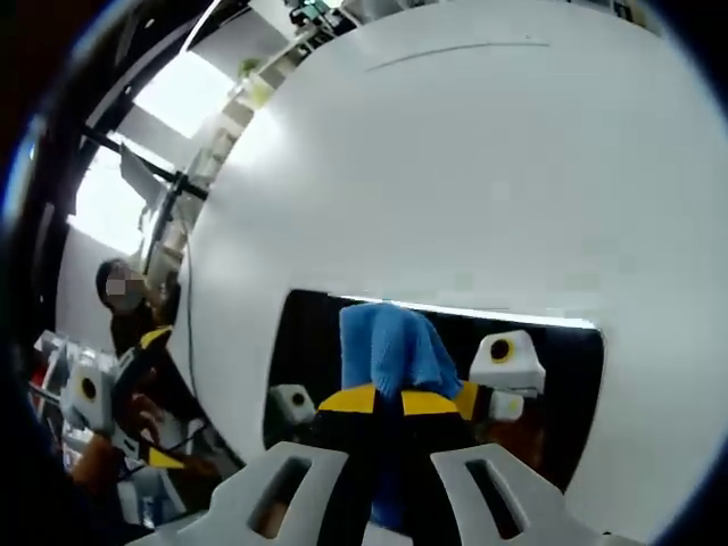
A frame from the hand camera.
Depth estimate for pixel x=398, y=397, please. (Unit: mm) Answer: 95
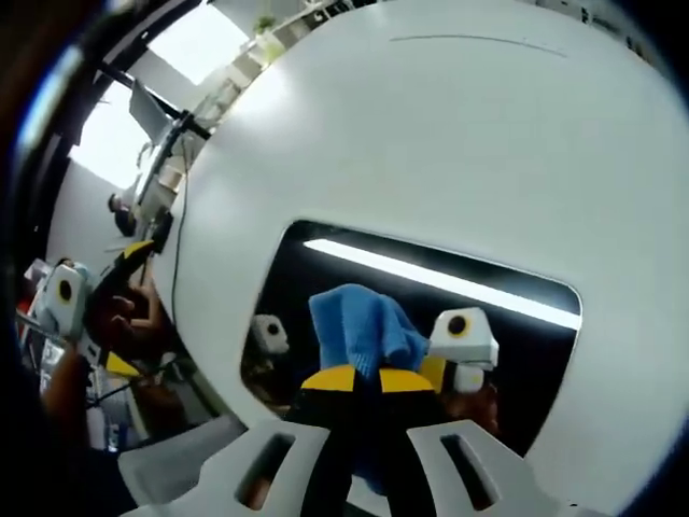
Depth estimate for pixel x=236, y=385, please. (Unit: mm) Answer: 180
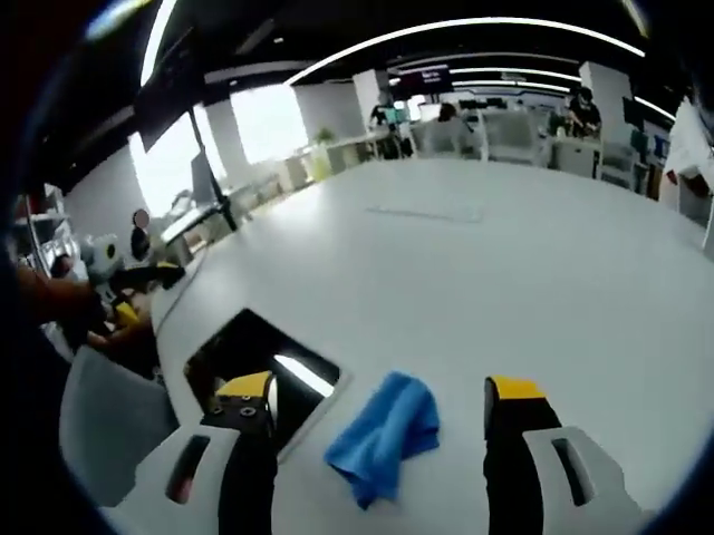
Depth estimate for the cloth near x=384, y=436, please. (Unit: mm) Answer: 152
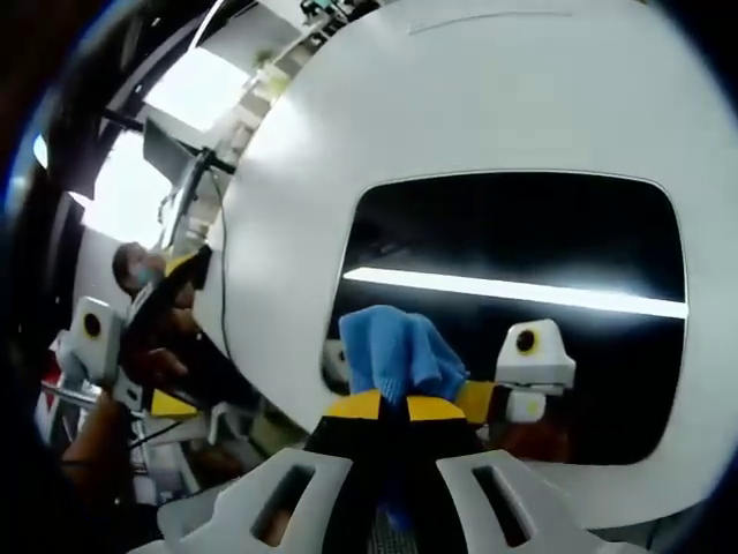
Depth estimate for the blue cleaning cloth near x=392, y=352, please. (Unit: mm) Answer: 108
